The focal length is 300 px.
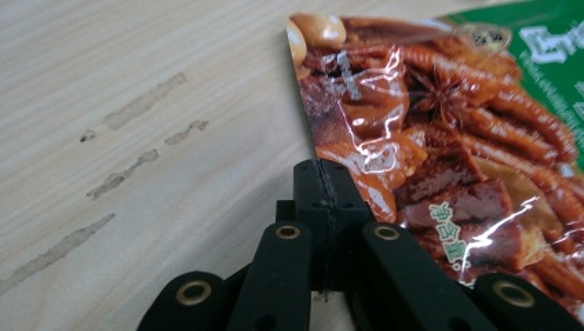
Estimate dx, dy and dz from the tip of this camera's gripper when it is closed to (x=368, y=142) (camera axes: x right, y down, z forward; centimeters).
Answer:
(2.2, -1.7, 1.2)

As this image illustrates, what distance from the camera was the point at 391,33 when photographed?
14.9 centimetres

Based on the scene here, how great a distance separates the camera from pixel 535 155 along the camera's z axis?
12.7cm

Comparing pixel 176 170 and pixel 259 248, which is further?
pixel 176 170

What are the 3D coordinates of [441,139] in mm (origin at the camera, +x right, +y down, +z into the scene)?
(64, -11, 127)

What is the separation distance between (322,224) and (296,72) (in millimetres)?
84

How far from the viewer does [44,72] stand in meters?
0.13

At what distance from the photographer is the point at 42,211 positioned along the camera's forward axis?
108mm

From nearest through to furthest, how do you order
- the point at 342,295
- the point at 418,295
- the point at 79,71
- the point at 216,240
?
the point at 418,295
the point at 342,295
the point at 216,240
the point at 79,71

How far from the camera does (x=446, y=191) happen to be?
11.9cm

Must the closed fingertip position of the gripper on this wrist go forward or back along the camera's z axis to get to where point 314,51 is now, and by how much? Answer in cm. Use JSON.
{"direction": "forward", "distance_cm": 2.8}

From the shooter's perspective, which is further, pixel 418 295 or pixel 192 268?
pixel 192 268

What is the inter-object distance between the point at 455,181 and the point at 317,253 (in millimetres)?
75

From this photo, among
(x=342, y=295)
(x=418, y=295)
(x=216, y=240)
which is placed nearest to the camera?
(x=418, y=295)

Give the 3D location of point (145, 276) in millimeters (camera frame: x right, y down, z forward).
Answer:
(-50, 38, 102)

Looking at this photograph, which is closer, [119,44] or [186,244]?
[186,244]

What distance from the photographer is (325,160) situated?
0.10 meters

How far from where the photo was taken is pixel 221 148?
12.2cm

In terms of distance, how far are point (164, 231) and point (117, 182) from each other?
0.090ft

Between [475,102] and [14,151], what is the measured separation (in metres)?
0.20

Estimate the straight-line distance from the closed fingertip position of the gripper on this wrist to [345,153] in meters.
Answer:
0.02

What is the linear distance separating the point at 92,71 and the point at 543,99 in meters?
0.21

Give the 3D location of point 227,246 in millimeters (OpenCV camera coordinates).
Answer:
(-23, 29, 107)

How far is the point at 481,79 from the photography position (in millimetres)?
139

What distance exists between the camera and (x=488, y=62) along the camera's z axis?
0.14 metres

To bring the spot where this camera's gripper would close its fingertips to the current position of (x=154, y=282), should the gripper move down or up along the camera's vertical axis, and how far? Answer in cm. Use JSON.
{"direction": "down", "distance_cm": 3.2}

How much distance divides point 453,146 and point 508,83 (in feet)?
0.16
